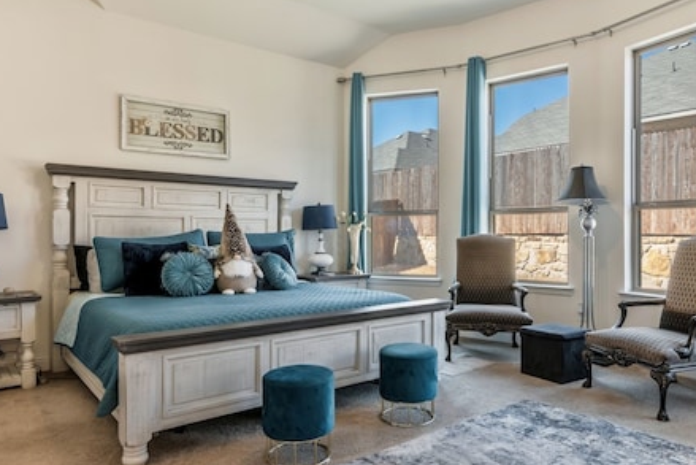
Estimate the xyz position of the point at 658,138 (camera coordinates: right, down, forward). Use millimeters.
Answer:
(2683, -803, 4311)

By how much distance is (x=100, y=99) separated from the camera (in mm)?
4709

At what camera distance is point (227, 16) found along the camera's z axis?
5.13 meters

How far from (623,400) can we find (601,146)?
238 centimetres

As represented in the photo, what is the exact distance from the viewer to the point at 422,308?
11.8ft

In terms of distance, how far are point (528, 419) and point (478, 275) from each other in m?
2.15

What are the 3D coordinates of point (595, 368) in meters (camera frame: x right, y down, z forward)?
(2.08, 1.15, 4.10)

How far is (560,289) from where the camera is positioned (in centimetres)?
484

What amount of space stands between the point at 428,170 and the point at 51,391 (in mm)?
4100

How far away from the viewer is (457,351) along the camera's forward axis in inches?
190

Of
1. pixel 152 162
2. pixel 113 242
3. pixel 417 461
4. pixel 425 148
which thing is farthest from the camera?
pixel 425 148

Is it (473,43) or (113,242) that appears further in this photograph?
(473,43)

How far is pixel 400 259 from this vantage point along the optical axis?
596 cm

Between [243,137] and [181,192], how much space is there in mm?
928

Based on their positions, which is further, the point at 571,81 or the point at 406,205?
the point at 406,205

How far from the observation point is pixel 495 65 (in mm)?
5397

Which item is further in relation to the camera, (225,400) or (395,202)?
(395,202)

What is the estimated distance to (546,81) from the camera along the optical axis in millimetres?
5171

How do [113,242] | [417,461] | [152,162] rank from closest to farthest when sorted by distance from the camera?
[417,461], [113,242], [152,162]

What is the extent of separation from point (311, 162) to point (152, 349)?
3717 millimetres

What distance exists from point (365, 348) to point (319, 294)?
63cm

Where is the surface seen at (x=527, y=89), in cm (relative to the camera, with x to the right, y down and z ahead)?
(186, -147, 531)

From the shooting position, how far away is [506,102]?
5446 mm
